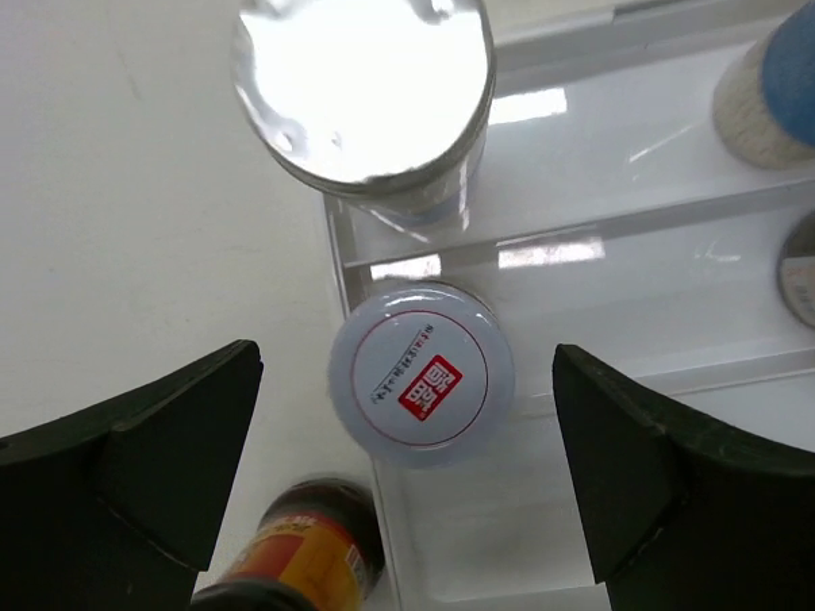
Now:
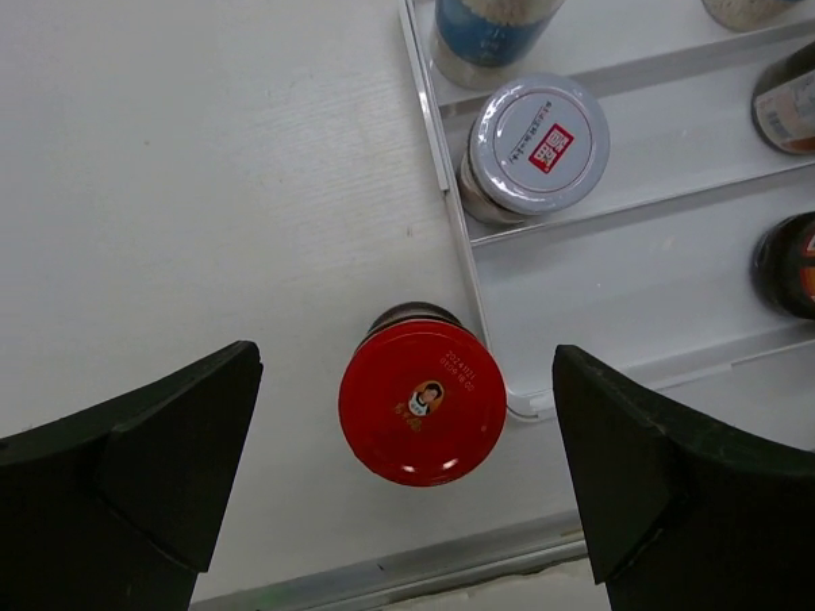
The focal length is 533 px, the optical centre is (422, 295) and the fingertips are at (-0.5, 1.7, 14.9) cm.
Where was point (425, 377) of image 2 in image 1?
out of view
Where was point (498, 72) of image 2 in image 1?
[432, 225]
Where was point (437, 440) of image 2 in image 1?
out of view
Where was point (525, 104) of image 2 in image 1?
[396, 328]
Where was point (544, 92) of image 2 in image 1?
[424, 311]
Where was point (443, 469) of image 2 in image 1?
out of view
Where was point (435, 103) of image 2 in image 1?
[343, 281]
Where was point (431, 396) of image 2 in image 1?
out of view
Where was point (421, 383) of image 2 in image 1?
out of view
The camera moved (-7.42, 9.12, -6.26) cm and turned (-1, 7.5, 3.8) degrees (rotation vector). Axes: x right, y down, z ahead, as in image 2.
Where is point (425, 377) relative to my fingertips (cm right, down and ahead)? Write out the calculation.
Same point in image 1: out of view, so can't triangulate
Estimated depth: about 20.5 cm
Right of the camera = (x - centre x) * depth / focal length = (425 - 422) * 20.5 / 533 = 0.1 cm
Down from the camera = (y - centre y) * depth / focal length = (377 - 295) * 20.5 / 533 = 3.2 cm
Offset = (right, down, depth) - fingertips = (0.1, 3.2, 20.5) - (-0.5, 1.7, 14.9) = (0.6, 1.5, 5.6) cm
Between the fingers? no
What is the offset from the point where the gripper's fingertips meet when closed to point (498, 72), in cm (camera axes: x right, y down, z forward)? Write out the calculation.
Same point in image 1: (432, 225)
Lens distortion: small
Corrected for the turn = (432, 225) rotated by (1, -7.5, -3.8) degrees = (357, 217)
Shift in y = 217 - 72 = 145 px
Pixels from centre = 217 - 295 = -78 px
Depth = (focal length * move down - pixels from centre * move ahead) / shift = (533 * 9.12 - (-78) * (-6.26)) / 145 = (4860.96 - 488.28) / 145 = 4372.68 / 145 = 30.2 cm
Right of the camera = (x - centre x) * depth / focal length = (498 - 422) * 30.2 / 533 = 4.3 cm
Down from the camera = (y - centre y) * depth / focal length = (72 - 295) * 30.2 / 533 = -12.6 cm
Offset = (right, down, depth) - fingertips = (4.3, -12.6, 30.2) - (-0.5, 1.7, 14.9) = (4.8, -14.3, 15.3) cm
Between the fingers? no
